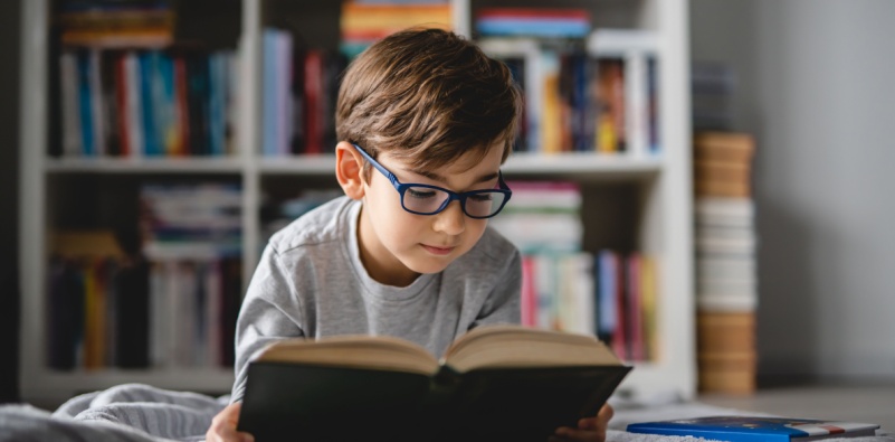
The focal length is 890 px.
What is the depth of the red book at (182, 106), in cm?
204.5
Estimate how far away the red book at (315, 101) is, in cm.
204.7
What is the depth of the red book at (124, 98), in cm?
203.5
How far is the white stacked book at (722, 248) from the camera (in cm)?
203.7
